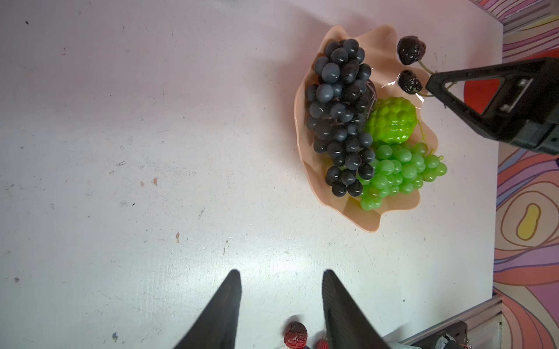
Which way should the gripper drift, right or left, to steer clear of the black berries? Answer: left
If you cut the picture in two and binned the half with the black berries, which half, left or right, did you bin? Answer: right
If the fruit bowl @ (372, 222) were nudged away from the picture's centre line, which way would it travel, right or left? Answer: right
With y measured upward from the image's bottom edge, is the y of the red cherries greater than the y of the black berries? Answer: no
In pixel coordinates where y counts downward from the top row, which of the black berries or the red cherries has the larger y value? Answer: the red cherries
